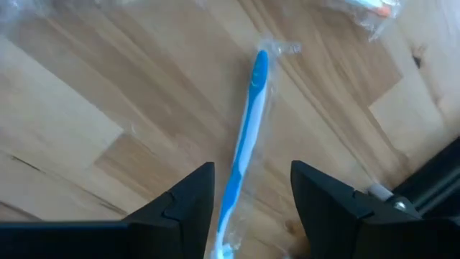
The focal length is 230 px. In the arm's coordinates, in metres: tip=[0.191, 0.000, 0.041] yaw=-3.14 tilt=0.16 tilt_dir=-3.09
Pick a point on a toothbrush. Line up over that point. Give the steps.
Toothbrush: at (253, 114)
Going straight down, the gripper lands at: (236, 126)
Error right in the picture: about 0.012 m
Error up in the picture: about 0.008 m
Picture right, in the arm's axes = (cos(yaw), sin(yaw)) = (cos(-3.14), sin(-3.14)) = (-1.000, -0.002)
Picture up, in the arm's axes = (-sin(yaw), cos(yaw)) = (0.002, -1.000)
Move = error right * picture right + error up * picture up = 0.012 * (-1.000, -0.002) + 0.008 * (0.002, -1.000) = (-0.012, -0.008) m
Target = tip + move = (0.191, 0.000) + (-0.012, -0.008) = (0.179, -0.008) m
Length of the move = sqrt((-0.012)^2 + (-0.008)^2) = 0.014 m
Lined up to begin with (within 0.02 m)? 0.014 < 0.02, so yes
